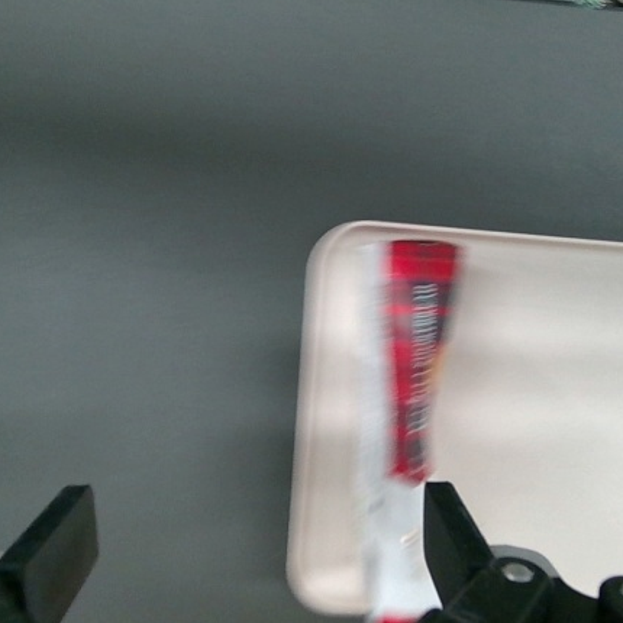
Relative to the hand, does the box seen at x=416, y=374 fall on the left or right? right
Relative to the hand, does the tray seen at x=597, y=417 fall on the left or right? right
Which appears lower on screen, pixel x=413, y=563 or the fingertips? pixel x=413, y=563
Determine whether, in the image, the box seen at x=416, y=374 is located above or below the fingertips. above
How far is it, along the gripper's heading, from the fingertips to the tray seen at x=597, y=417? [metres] 0.224
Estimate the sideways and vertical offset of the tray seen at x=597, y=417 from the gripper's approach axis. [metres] 0.226 to the right, 0.063 down
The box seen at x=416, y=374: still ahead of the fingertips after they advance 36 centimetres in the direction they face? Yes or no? no
